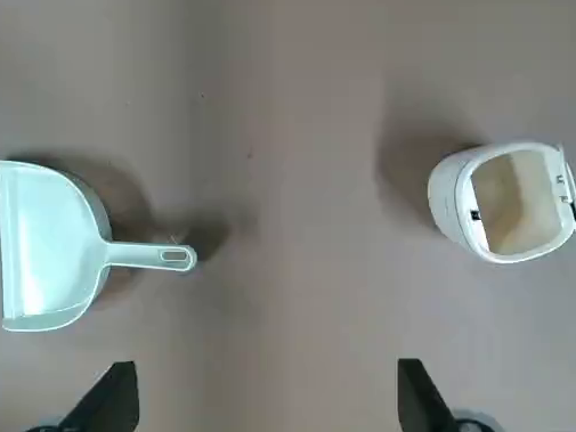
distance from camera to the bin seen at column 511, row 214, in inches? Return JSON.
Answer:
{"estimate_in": 22.7}
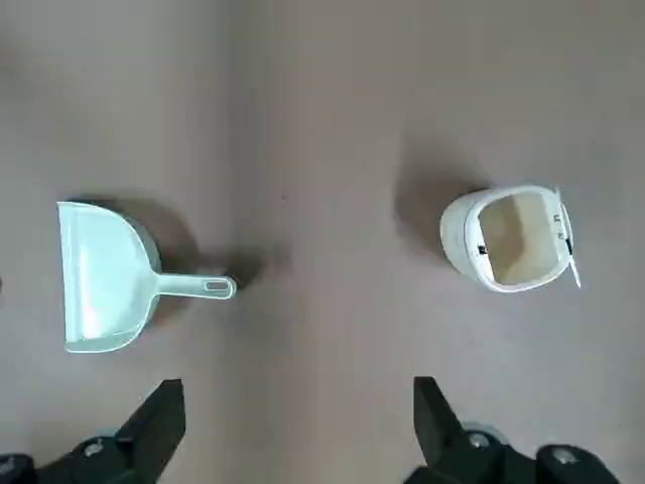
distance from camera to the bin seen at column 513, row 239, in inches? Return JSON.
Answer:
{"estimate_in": 22.9}
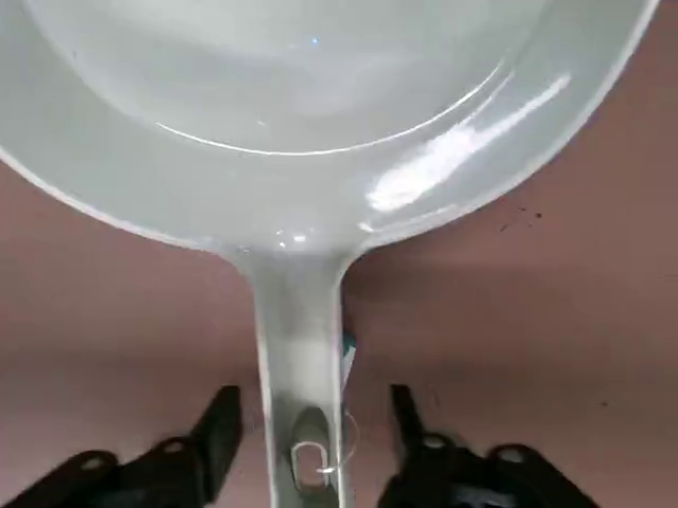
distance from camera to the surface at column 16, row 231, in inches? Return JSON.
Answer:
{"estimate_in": 7.8}
